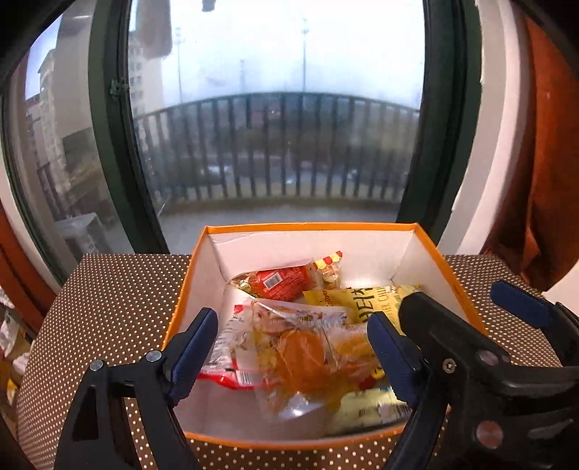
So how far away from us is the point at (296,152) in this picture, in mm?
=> 482 mm, roughly.
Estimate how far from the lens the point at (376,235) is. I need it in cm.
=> 29.8 cm from the camera.
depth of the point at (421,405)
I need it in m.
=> 0.047 m.
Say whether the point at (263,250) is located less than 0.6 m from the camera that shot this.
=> yes
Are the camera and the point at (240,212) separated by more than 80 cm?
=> no
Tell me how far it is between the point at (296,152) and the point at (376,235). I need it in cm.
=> That's roughly 29.6 cm.
